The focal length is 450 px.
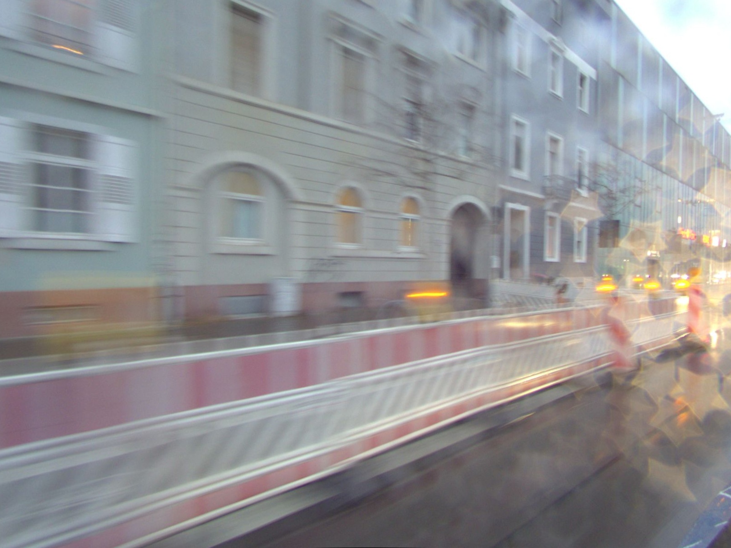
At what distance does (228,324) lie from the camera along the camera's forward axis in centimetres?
994

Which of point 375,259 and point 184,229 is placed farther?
point 375,259

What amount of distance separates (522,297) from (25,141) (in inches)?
489

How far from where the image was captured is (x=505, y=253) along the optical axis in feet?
61.1

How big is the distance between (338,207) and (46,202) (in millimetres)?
6740

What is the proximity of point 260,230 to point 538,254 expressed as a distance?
14331mm

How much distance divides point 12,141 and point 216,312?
4.85 metres

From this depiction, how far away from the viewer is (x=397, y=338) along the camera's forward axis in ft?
29.8

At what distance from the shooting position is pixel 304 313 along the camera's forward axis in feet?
38.8

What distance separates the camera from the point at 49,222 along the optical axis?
8.46 meters

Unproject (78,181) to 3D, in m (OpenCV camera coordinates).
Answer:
(-5.73, -1.78, 9.11)

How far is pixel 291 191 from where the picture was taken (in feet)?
38.5

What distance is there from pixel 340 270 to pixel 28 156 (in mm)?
7352

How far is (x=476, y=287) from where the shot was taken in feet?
60.6

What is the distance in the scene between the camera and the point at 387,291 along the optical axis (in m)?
14.1

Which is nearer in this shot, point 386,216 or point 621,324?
point 621,324

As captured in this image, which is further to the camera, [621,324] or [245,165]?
[245,165]

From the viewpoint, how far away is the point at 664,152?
1361 inches

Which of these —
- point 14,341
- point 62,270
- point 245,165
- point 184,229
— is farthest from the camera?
point 245,165

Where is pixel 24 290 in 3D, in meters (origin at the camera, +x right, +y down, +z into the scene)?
(-5.99, 0.28, 8.03)

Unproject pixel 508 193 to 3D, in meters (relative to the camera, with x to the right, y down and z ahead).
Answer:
(6.00, -3.24, 18.91)

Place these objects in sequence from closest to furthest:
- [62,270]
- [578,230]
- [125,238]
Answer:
1. [62,270]
2. [125,238]
3. [578,230]

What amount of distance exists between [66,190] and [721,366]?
535 inches
